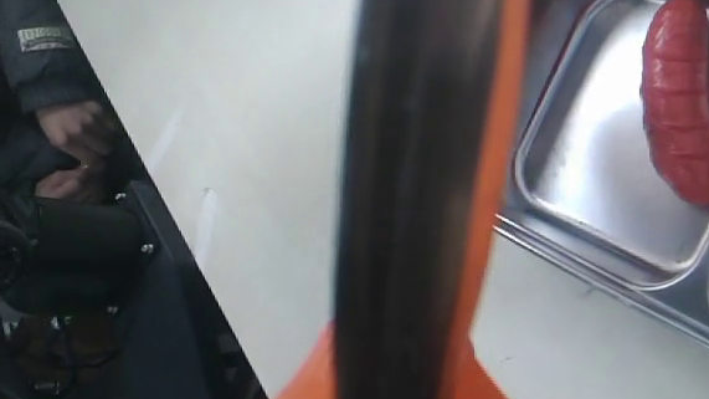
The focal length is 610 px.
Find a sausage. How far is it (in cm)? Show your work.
Position in the image: (681, 102)
Endpoints: (665, 2), (697, 206)
Span in pixels = √((697 − 665)² + (206 − 2)²) = 206 px
True span ≈ 9.4 cm
Distance = focal length × true span / span in pixels = 610 × 9.4 / 206 = 27.8 cm
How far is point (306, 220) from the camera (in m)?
0.445
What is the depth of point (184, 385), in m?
0.552
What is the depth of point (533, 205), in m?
0.328
